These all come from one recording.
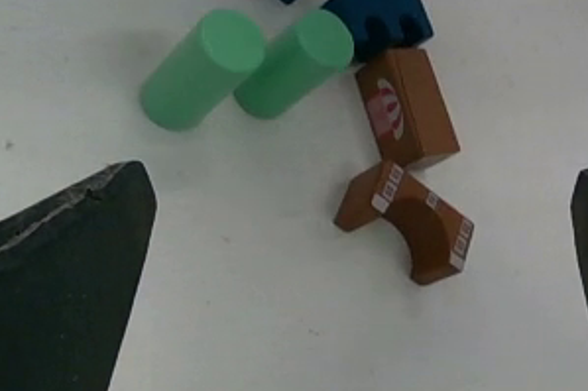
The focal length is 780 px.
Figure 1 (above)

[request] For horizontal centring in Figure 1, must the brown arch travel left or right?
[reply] left
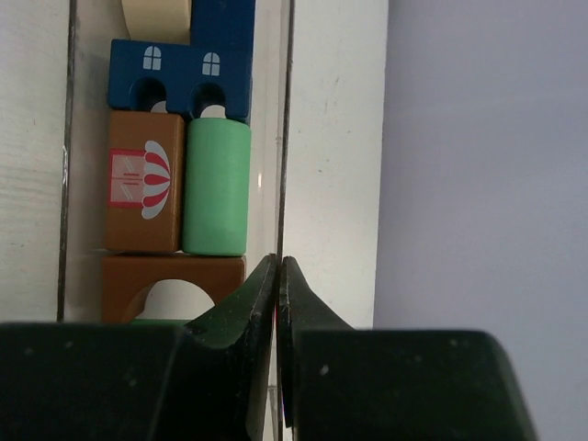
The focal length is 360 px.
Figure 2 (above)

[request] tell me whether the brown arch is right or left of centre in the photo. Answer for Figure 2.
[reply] left
